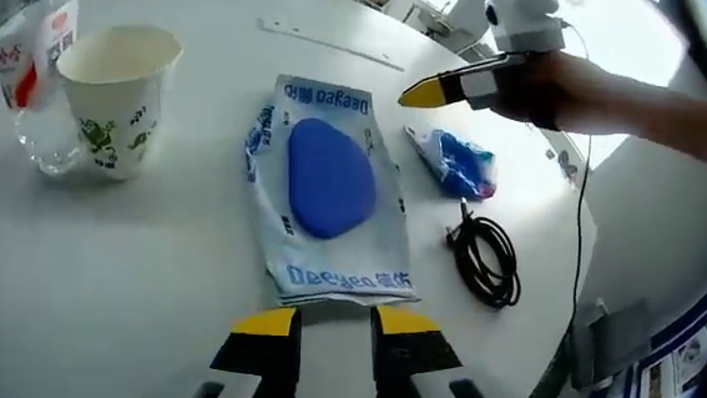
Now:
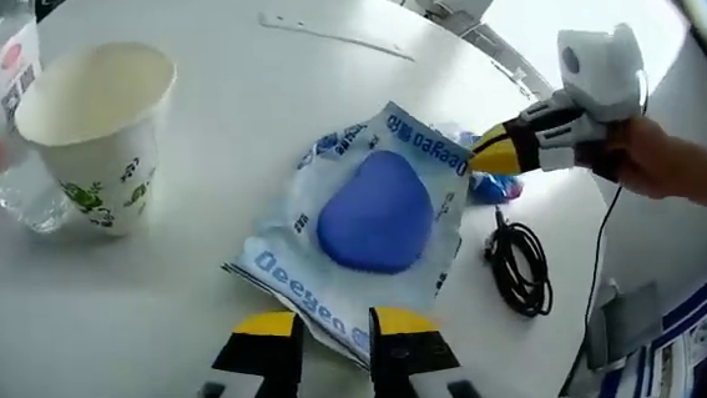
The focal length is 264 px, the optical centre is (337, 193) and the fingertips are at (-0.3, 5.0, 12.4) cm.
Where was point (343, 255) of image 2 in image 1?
[308, 219]
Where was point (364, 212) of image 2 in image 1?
[319, 176]
